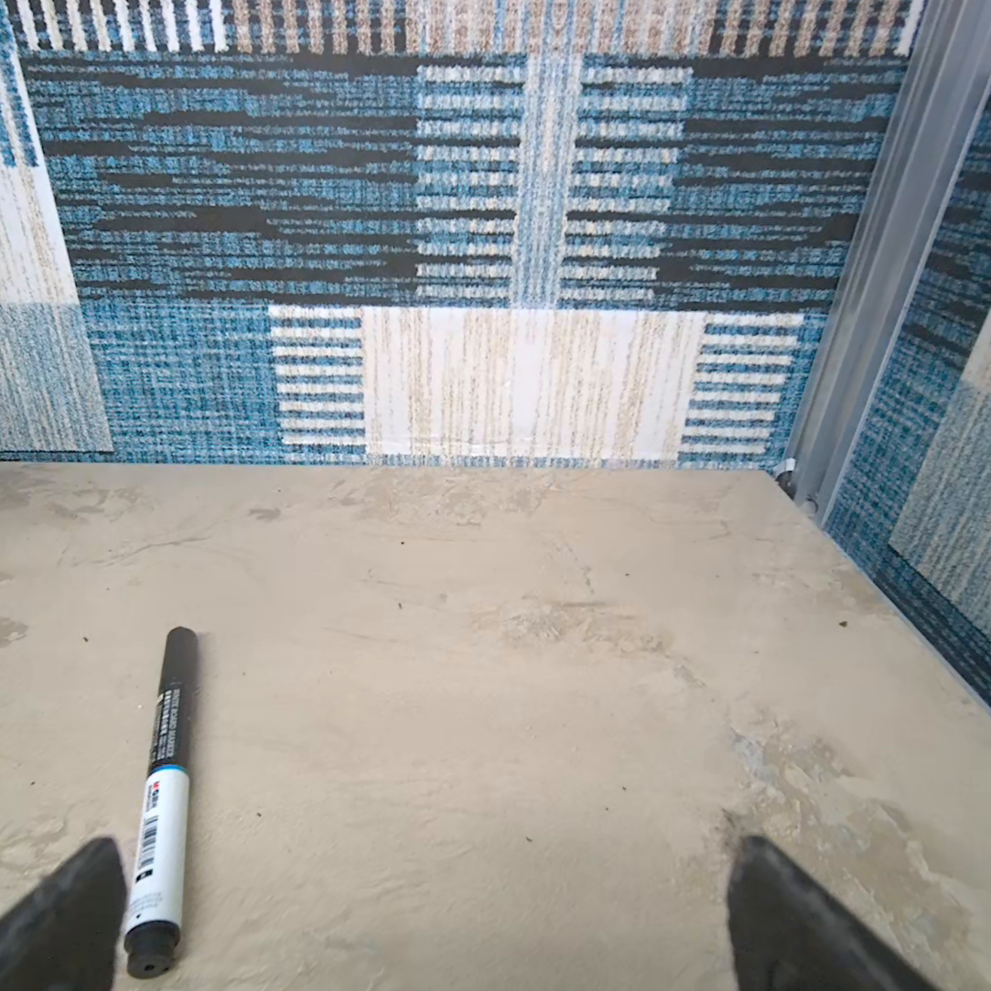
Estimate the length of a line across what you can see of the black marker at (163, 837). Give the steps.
Real span ≈ 14.4 cm
Edges: (146, 977), (190, 631)
Span in the image = √((190 − 146)² + (977 − 631)²) = 349 px
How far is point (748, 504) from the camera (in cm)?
46.8
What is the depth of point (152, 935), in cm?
19.6
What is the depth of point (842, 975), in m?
0.07
